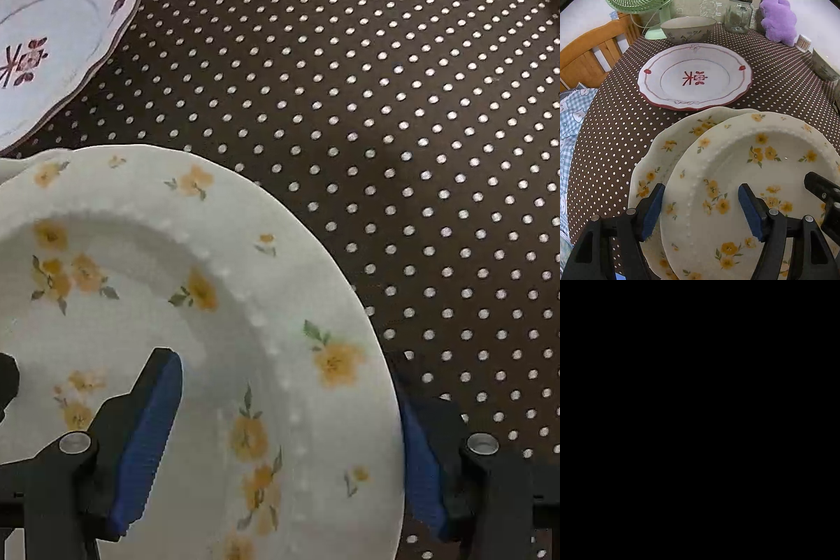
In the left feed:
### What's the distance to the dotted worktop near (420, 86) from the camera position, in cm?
approx. 18.7 cm

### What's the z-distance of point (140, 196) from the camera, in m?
approx. 0.125 m

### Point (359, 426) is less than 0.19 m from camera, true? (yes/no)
yes

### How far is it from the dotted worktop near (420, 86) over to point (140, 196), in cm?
approx. 14.5 cm

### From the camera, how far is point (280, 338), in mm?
approx. 105 mm

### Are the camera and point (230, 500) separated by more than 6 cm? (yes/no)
yes

